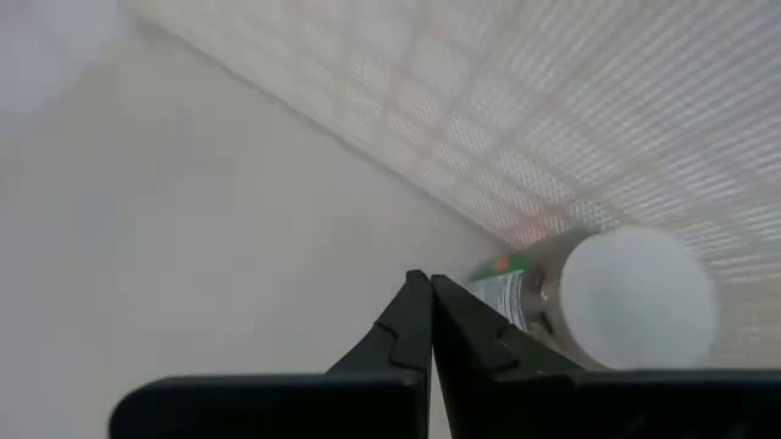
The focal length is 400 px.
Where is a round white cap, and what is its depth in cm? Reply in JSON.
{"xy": [638, 294], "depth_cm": 14.7}
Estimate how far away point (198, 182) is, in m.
0.231
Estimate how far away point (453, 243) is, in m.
0.247
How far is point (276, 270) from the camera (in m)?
0.225
